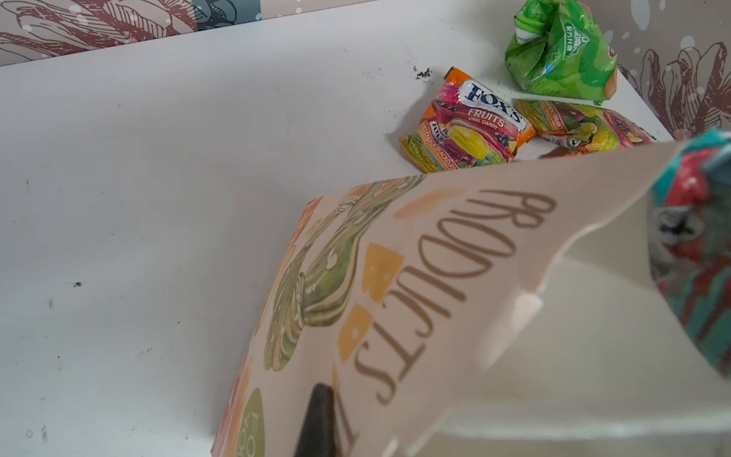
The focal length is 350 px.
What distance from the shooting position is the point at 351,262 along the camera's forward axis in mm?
116

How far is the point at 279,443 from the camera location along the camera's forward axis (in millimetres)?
106

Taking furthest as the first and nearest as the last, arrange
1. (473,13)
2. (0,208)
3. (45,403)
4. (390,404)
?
(473,13) > (0,208) > (45,403) > (390,404)

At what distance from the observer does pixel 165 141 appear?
36.6cm

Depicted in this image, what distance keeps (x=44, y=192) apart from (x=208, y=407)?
253 mm

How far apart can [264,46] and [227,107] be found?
102mm

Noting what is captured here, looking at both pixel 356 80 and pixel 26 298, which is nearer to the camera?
pixel 26 298

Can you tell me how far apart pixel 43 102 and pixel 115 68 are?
0.266ft

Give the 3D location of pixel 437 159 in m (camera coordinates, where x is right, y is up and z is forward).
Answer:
(0.081, 0.075, 0.412)

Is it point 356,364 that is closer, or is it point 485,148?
point 356,364

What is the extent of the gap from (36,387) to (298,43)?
436mm

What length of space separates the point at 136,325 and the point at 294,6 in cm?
42.6

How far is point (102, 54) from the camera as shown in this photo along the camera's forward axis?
376 millimetres

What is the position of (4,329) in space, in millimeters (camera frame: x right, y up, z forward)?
(-308, -80, 279)

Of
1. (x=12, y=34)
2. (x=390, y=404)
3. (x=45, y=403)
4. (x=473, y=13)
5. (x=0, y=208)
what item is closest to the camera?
(x=390, y=404)

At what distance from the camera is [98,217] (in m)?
0.325

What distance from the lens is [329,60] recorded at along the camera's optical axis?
45.7 centimetres

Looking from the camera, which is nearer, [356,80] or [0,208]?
[0,208]

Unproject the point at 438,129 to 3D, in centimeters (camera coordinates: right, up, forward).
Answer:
(8.6, 11.2, 42.7)

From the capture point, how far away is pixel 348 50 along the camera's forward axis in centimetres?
47.0

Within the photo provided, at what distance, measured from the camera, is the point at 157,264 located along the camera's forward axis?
32.7 cm

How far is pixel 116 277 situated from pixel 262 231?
140 millimetres

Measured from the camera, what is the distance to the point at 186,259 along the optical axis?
0.335 m
